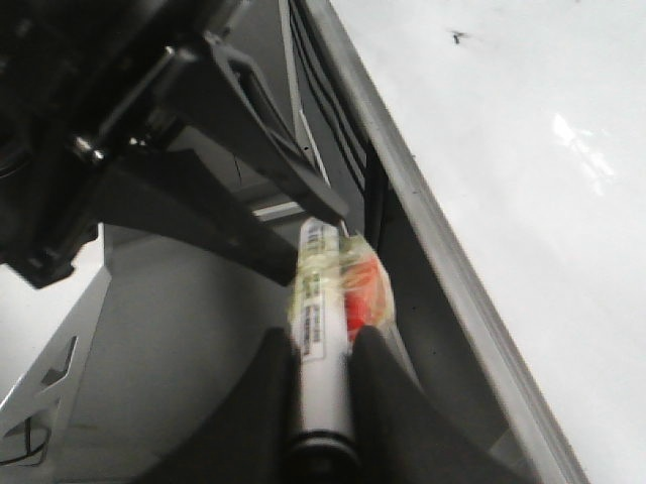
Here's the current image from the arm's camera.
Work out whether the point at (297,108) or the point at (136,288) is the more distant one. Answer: The point at (136,288)
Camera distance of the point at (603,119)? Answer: 22.9 cm
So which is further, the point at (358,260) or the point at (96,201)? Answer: The point at (96,201)
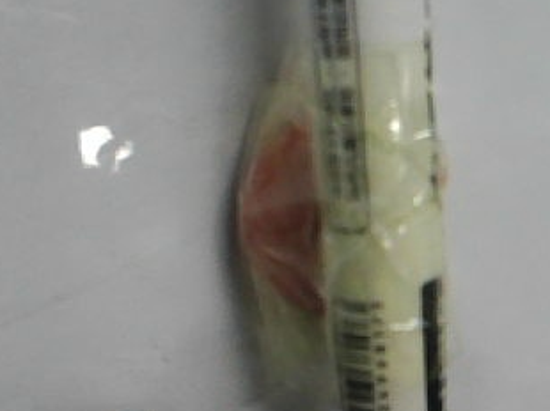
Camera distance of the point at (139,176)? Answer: 11.5 cm
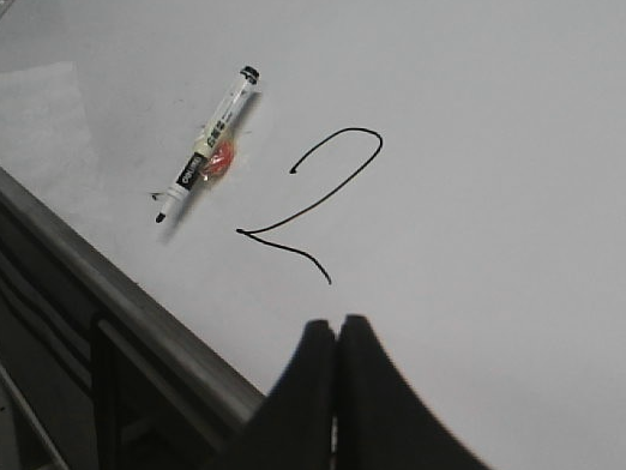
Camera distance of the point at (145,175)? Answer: 51.3 cm
